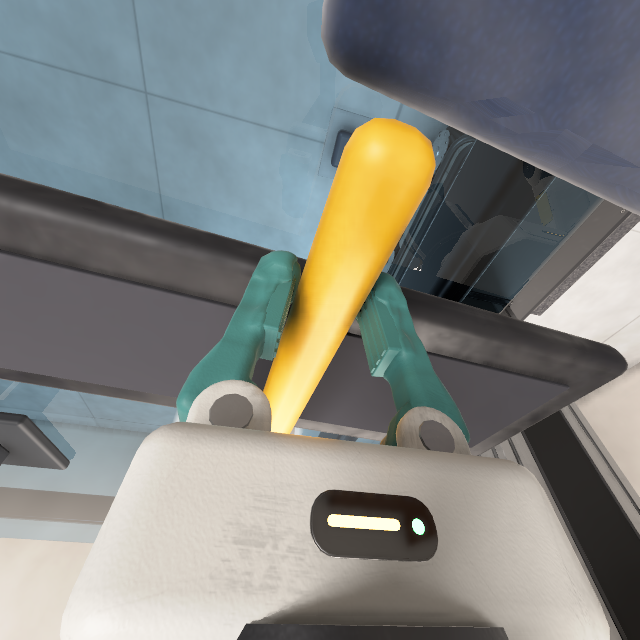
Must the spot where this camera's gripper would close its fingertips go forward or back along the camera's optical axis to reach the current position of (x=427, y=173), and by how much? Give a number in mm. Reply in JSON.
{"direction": "back", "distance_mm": 48}

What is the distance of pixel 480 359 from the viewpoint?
0.593 feet

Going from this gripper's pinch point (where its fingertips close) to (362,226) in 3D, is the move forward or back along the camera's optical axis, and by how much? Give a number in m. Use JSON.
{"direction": "back", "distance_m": 0.040}

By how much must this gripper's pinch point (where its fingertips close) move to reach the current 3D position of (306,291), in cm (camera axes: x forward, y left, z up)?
(-1.9, 0.8, -0.5)

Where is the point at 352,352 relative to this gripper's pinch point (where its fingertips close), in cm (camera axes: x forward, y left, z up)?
(5.2, -1.6, -3.5)

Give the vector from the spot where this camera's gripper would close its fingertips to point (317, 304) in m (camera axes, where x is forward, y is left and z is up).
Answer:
(-0.018, 0.004, -0.009)

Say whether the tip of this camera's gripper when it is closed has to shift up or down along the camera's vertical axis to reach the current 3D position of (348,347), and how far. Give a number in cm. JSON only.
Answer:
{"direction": "down", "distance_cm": 3.1}

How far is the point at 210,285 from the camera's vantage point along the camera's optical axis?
0.475 ft

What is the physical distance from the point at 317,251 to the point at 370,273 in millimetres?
19

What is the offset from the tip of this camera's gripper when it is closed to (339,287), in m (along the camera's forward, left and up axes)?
(-0.025, -0.003, -0.004)

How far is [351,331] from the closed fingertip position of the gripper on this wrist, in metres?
0.051

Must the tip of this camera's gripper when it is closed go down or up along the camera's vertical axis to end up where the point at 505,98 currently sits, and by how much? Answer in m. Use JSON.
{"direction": "up", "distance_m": 0.055}

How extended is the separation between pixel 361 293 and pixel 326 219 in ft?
0.092

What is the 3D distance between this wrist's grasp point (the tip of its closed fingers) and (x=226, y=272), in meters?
0.052

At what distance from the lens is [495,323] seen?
0.554 feet

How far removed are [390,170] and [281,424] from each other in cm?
14.5

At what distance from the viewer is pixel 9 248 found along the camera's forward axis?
13.2 centimetres

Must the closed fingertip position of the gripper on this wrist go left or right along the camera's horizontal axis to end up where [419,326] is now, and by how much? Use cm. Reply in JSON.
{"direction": "right", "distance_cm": 5.3}

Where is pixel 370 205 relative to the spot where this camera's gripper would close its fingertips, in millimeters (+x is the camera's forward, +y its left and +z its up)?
(-45, -10, 16)

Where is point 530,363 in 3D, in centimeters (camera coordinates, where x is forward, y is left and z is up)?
(18.3, -13.4, -2.8)
